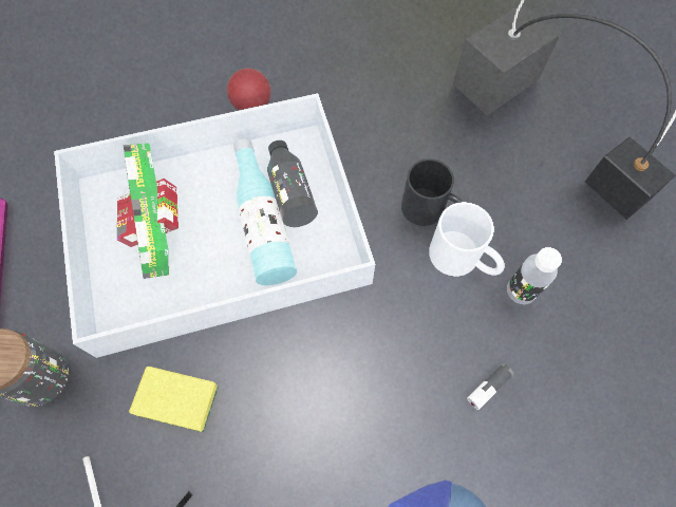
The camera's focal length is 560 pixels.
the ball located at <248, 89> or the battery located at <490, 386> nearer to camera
The battery
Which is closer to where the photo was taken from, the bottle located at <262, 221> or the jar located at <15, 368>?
The jar
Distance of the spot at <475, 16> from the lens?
1.044 m
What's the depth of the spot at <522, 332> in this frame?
0.799 m
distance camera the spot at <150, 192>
0.790 m
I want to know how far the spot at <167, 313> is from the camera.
0.807 m
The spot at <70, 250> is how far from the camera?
0.776 m
